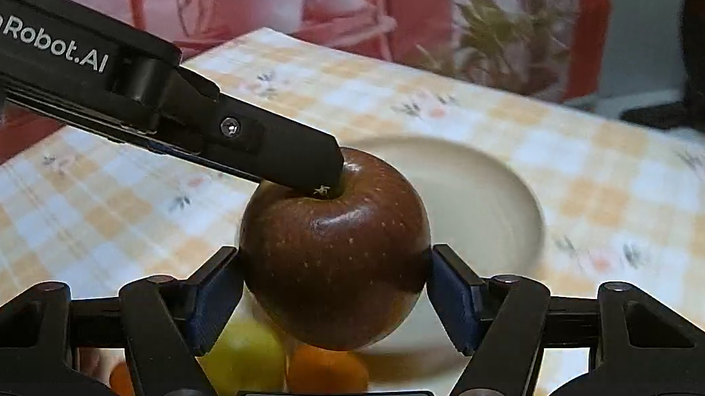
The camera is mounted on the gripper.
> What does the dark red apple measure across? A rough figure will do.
Width-wise, the dark red apple comes in at 53 millimetres.
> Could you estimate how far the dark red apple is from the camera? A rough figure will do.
Measured from the camera, the dark red apple is 124 millimetres away.
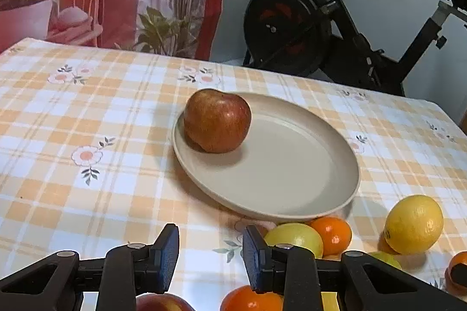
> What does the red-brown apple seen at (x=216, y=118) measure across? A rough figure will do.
Width-wise, the red-brown apple seen at (x=216, y=118) comes in at 64 millimetres.
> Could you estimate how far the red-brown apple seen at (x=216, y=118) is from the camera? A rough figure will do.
Measured from the camera, the red-brown apple seen at (x=216, y=118) is 295 millimetres away.
